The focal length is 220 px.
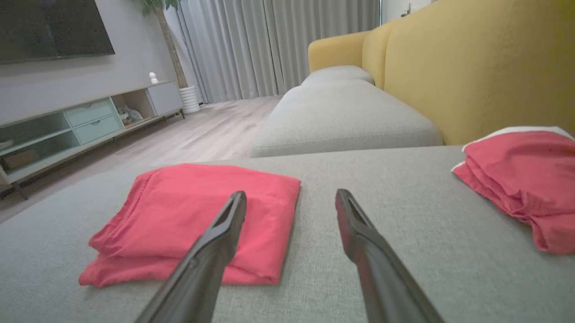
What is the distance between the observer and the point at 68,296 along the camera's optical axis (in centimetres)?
21.3

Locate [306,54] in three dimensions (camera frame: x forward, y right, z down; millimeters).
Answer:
(3224, 270, -1827)

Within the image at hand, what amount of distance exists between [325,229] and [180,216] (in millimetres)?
154

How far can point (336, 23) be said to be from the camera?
2.97 meters

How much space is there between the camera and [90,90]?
2.09 meters

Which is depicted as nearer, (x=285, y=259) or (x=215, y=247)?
(x=215, y=247)

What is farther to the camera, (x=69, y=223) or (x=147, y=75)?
(x=147, y=75)

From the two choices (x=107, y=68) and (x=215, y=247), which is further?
(x=107, y=68)

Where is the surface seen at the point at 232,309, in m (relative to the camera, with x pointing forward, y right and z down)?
(0.179, -0.046, 0.106)

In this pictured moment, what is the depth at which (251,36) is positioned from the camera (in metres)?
3.23

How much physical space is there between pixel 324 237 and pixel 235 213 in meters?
0.15

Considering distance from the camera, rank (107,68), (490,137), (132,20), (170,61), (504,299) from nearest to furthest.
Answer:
(504,299)
(490,137)
(107,68)
(132,20)
(170,61)

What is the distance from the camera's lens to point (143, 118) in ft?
8.27

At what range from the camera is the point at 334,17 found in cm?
294.1

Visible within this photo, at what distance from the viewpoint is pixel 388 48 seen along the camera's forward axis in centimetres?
126.5

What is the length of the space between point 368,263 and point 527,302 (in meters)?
0.18

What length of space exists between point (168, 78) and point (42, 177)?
1969 millimetres

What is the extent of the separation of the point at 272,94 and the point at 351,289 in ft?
12.24

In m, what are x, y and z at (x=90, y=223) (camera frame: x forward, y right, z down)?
(0.320, -0.294, 0.065)

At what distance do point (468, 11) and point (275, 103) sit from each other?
257.6cm

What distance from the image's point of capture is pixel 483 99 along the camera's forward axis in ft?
1.54

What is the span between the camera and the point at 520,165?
0.23 meters

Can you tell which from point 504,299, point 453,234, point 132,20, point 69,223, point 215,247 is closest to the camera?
point 215,247
